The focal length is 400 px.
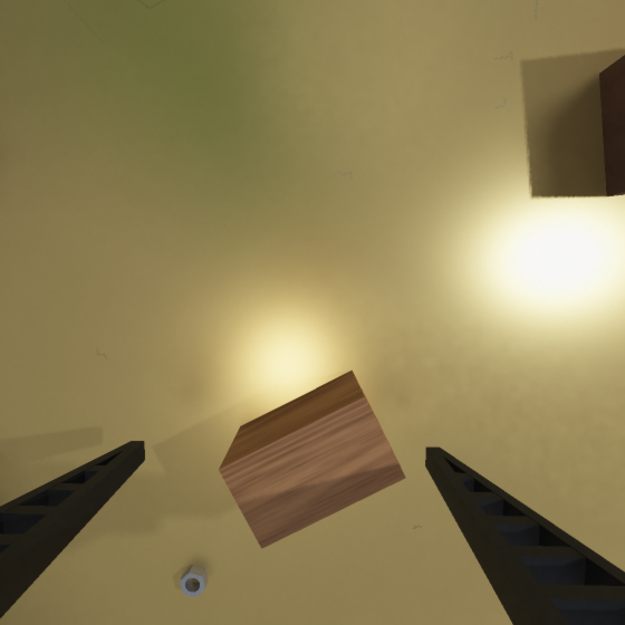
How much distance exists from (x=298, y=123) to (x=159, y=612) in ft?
0.696

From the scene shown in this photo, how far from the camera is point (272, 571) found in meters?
0.169

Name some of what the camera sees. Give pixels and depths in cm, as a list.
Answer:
- nut (192, 586): 16.7 cm
- block (308, 460): 12.6 cm

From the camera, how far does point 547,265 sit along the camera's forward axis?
6.29 inches

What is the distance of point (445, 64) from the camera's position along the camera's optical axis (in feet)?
0.505

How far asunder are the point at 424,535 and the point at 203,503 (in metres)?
0.094

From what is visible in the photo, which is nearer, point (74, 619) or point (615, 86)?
point (615, 86)

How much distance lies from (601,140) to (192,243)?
0.167 metres

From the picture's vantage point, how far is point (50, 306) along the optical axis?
0.526 ft

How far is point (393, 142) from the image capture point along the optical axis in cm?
15.6

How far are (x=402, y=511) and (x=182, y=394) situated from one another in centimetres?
10.4

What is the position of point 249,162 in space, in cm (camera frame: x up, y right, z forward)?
(5.9, -2.5, 15.6)

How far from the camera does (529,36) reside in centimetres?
15.3

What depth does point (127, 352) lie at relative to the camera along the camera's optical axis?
6.37 inches

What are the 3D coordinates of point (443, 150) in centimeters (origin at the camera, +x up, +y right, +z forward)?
(6.4, 5.2, 15.6)

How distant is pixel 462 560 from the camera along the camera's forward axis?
6.65 inches
